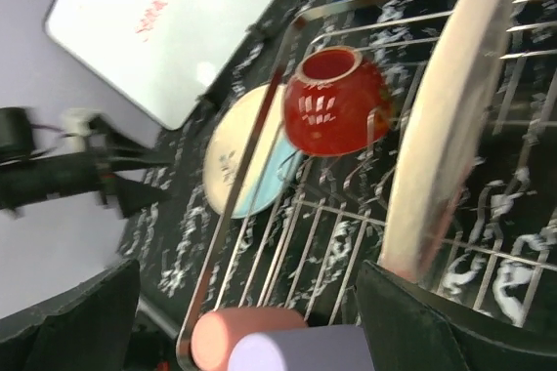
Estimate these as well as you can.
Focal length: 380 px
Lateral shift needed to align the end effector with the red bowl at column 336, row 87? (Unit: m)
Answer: 0.082 to the right
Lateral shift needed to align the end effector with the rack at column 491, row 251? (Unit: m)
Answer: 0.208 to the right
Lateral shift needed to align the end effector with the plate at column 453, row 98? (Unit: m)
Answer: 0.093 to the right
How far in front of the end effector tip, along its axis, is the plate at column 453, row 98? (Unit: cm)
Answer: 6.7
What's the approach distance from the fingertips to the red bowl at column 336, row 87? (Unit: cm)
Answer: 22.8
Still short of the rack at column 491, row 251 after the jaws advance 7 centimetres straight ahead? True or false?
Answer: true
